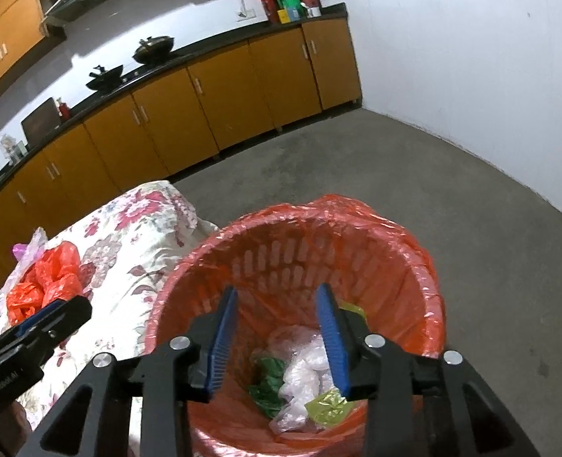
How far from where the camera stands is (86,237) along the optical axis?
0.439 metres

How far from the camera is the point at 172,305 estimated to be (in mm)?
266

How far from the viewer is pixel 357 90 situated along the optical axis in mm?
1784

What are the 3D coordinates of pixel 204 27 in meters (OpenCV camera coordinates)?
(-0.599, -1.583, 1.600)

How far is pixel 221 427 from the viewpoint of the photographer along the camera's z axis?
0.604 ft

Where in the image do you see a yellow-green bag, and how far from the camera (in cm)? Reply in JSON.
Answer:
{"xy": [328, 404], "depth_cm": 29.2}

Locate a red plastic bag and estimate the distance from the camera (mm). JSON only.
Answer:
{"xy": [390, 255], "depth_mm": 251}

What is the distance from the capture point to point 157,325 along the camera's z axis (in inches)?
9.35

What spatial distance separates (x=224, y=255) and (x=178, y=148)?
1516mm

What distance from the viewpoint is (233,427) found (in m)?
0.206

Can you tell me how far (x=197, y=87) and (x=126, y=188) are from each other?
824 millimetres

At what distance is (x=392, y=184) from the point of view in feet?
3.673

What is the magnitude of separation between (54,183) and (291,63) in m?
1.841

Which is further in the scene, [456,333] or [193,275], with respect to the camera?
[456,333]

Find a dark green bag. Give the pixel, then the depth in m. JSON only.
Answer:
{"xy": [270, 380], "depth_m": 0.358}

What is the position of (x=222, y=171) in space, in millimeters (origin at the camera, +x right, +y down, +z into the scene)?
(-377, -366, 1660)

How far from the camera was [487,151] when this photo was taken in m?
1.006

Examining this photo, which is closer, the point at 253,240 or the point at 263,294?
the point at 253,240

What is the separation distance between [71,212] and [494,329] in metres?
2.365

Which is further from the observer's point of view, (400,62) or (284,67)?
(284,67)

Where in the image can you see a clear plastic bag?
[304, 363]
